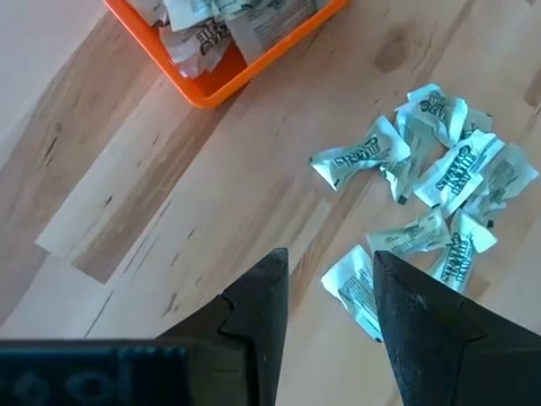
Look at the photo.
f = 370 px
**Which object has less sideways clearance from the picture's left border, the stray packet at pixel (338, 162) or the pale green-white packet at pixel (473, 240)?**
the stray packet

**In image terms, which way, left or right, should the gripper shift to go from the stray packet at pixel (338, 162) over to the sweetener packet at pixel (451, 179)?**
right

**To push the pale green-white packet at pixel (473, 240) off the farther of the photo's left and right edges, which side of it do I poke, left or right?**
right

